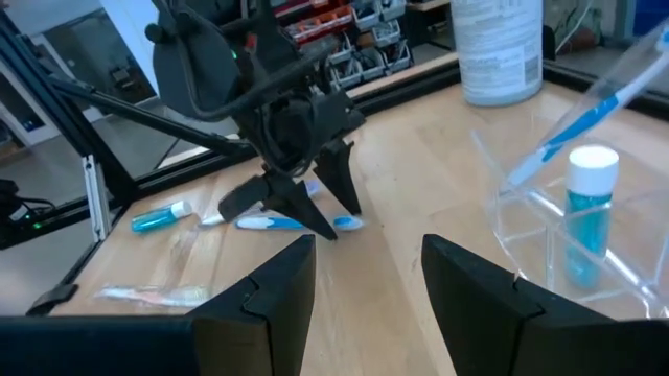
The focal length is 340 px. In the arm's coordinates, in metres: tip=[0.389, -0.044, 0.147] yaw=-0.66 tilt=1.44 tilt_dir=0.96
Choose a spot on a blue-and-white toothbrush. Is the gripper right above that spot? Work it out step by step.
Blue-and-white toothbrush: pixel (530, 166)
Going straight down, the gripper lands: below the picture
Gap right in the picture: about 0.114 m
Gap up in the picture: about 0.137 m
Picture right, in the arm's axes = (cos(yaw), sin(yaw)) = (cos(-0.66), sin(-0.66)) = (0.790, -0.613)
Picture up, in the arm's axes = (-sin(yaw), cos(yaw)) = (0.613, 0.790)
Move = gap right * picture right + gap up * picture up = 0.114 * (0.790, -0.613) + 0.137 * (0.613, 0.790) = (0.174, 0.038) m
Goal = tip + move = (0.389, -0.044) + (0.174, 0.038) = (0.563, -0.006) m
Distance to move = sqrt(0.174^2 + 0.038^2) = 0.178 m
Lined up (within 0.02 m)? 0.178 >= 0.02, so no
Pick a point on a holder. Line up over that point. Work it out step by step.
Holder: pixel (628, 296)
Going straight down, the gripper lands: below the picture
Gap right in the picture: about 0.135 m
Gap up in the picture: about 0.067 m
Picture right, in the arm's axes = (cos(yaw), sin(yaw)) = (cos(-0.66), sin(-0.66)) = (0.790, -0.613)
Picture up, in the arm's axes = (-sin(yaw), cos(yaw)) = (0.613, 0.790)
Move = gap right * picture right + gap up * picture up = 0.135 * (0.790, -0.613) + 0.067 * (0.613, 0.790) = (0.148, -0.030) m
Goal = tip + move = (0.389, -0.044) + (0.148, -0.030) = (0.537, -0.074) m
Distance to move = sqrt(0.148^2 + (-0.030)^2) = 0.151 m
Already lined up (within 0.02 m)? 0.151 >= 0.02, so no
